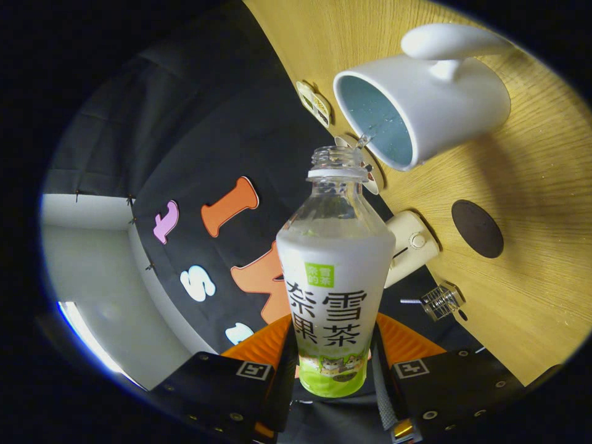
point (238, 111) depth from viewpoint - 79.2 centimetres.
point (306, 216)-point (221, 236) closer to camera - Point (306, 216).
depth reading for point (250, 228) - 76.2 centimetres.
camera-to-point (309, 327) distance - 9.1 centimetres.
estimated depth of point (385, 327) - 10.0 centimetres.
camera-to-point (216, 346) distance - 90.8 centimetres.
